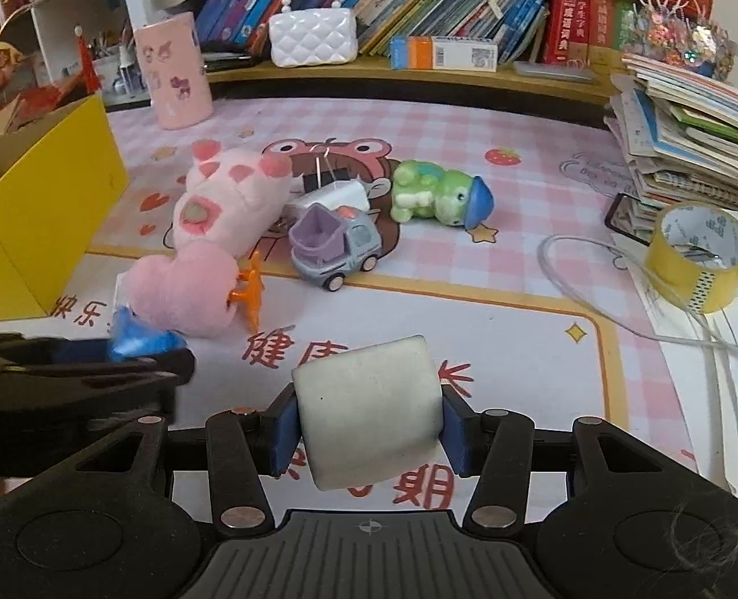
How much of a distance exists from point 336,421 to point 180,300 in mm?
156

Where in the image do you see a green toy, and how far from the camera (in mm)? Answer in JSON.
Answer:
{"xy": [437, 195], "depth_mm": 306}

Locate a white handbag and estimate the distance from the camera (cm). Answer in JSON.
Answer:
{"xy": [312, 36], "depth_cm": 51.5}

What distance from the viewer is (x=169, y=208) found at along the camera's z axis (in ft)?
1.234

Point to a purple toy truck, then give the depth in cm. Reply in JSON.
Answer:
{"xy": [335, 247], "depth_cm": 26.8}

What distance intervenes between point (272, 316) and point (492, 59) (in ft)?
1.509

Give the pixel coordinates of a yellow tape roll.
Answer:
(697, 255)

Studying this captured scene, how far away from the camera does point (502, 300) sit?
27.2cm

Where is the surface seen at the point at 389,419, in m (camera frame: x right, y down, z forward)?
(0.006, 0.035, 0.120)

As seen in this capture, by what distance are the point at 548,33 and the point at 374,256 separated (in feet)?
1.515

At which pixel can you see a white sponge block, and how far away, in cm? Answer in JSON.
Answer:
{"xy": [369, 412], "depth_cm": 11.9}

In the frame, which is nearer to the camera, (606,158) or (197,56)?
(606,158)

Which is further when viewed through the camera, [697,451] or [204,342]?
[204,342]

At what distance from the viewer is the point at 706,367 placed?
215 mm

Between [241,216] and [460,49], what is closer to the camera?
[241,216]

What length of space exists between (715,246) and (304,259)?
0.330m

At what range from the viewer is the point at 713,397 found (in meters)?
0.199

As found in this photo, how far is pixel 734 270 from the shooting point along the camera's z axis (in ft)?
0.708

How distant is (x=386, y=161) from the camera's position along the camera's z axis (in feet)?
1.340

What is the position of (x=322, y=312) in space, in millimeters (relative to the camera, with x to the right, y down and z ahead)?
(-30, 8, 274)

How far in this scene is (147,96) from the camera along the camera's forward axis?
0.702m

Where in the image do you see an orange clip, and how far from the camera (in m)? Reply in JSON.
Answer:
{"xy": [249, 295], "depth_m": 0.246}

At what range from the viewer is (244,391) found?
0.234m
